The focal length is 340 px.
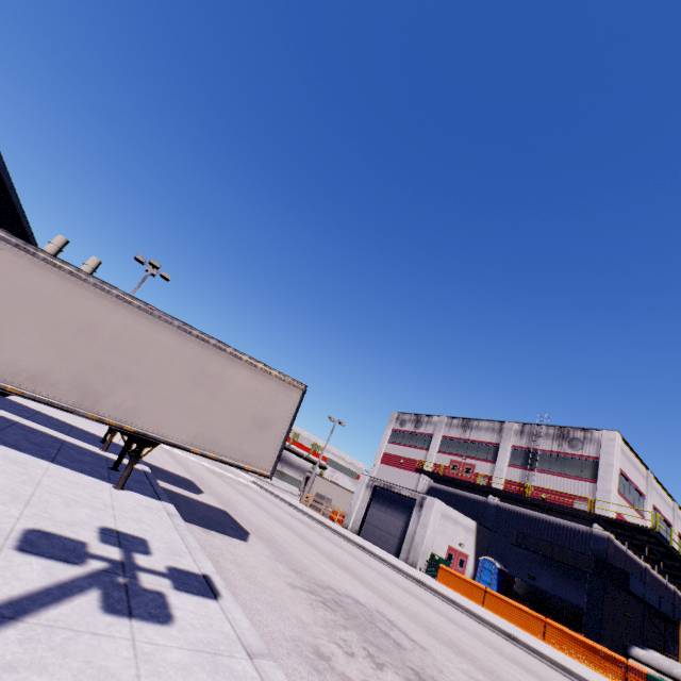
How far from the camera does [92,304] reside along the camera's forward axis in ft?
25.1

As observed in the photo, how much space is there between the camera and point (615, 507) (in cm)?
2467

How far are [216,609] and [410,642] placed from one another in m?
5.85

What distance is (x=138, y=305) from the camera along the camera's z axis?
8164mm

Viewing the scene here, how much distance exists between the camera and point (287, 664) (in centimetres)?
441

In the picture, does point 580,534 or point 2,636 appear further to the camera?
point 580,534

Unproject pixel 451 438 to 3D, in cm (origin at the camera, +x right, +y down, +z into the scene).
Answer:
(1220, 1079, 3734)

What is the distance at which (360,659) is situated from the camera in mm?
5605

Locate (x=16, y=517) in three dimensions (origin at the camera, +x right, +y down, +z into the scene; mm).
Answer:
(-4007, 2191, 4211)

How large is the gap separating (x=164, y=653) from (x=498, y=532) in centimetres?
3233

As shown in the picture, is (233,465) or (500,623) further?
(500,623)

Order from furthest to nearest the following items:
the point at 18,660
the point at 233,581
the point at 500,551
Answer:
the point at 500,551, the point at 233,581, the point at 18,660

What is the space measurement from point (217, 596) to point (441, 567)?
22799 mm

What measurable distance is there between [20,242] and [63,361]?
8.56 ft

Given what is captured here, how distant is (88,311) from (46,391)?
185 cm

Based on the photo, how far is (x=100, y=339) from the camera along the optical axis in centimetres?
767

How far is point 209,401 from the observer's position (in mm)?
8875

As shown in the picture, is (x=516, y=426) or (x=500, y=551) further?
(x=516, y=426)

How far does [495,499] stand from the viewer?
99.2 ft

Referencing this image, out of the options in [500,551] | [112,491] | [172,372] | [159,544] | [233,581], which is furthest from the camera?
[500,551]

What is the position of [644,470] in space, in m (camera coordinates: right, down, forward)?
(26.58, 11.41, 29.80)

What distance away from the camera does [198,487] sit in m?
15.7

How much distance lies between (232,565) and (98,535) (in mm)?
3337
